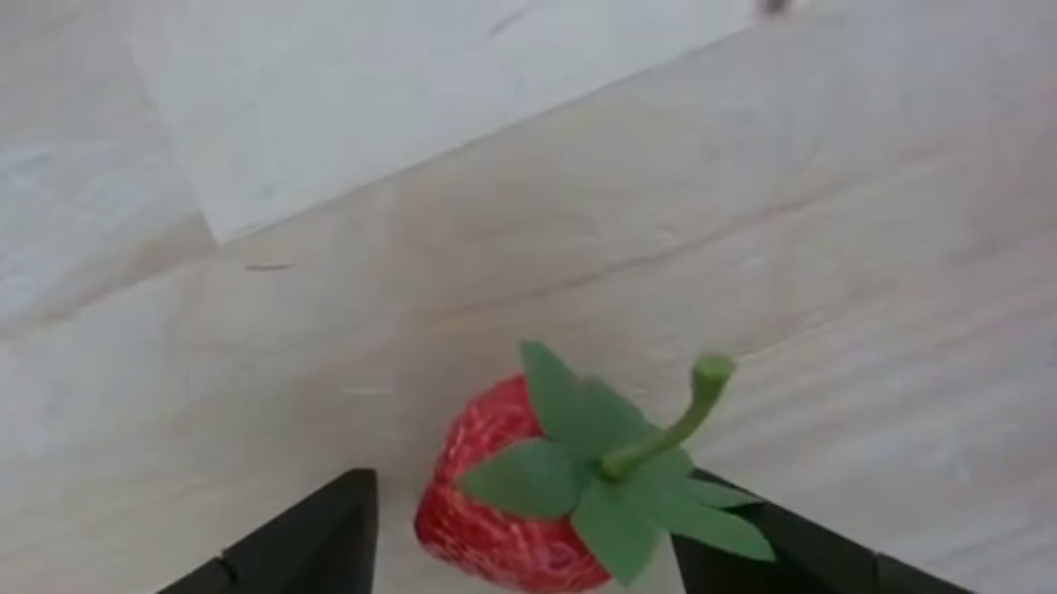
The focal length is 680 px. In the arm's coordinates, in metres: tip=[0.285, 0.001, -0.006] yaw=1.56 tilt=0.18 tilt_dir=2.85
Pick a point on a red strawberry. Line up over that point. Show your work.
Red strawberry: at (529, 555)
Where the gripper would land: (529, 504)
Offset right in the picture ≈ -0.002 m
Offset up in the picture ≈ -0.002 m
Picture right, in the arm's axes = (cos(yaw), sin(yaw)) = (cos(1.56), sin(1.56)) = (0.011, 1.000)
Picture up, in the arm's axes = (-sin(yaw), cos(yaw)) = (-1.000, 0.011)
Move = offset right * picture right + offset up * picture up = -0.002 * (0.011, 1.000) + (-0.002) * (-1.000, 0.011) = (0.002, -0.002) m
New position = tip + move = (0.285, 0.001) + (0.002, -0.002) = (0.287, -0.001) m
Length of the move = sqrt(0.002^2 + (-0.002)^2) = 0.003 m
Lined up to begin with (within 0.02 m)? 0.003 < 0.02, so yes
